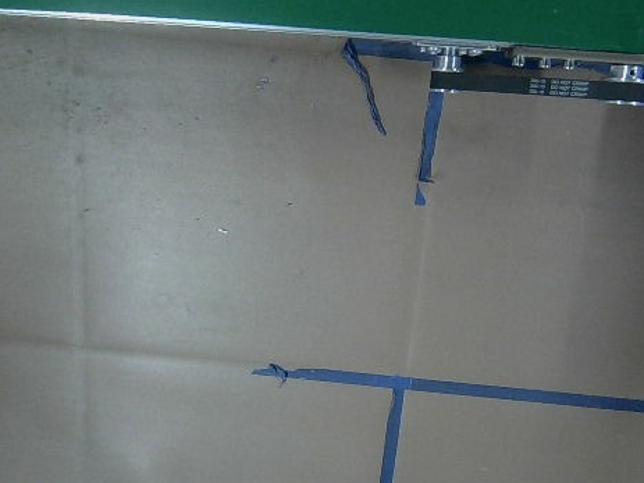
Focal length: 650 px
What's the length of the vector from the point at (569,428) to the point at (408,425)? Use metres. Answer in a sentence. The 3D distance between the point at (569,428) and the point at (408,425) comes to 0.125 metres.
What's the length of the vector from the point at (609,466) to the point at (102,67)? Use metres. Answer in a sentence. The 3D distance between the point at (609,466) and the point at (102,67) comes to 0.480 metres.
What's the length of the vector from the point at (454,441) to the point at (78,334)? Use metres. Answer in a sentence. The 3D distance between the point at (454,441) and the point at (78,334) comes to 0.303 metres.
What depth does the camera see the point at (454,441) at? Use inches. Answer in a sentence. Along the camera's viewing axis, the point at (454,441) is 19.6 inches out.
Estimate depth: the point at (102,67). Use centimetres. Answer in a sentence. The z-distance from the camera to the point at (102,67) is 45.7 centimetres.
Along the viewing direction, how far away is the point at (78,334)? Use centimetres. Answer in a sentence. The camera is separated from the point at (78,334) by 50.4 centimetres.
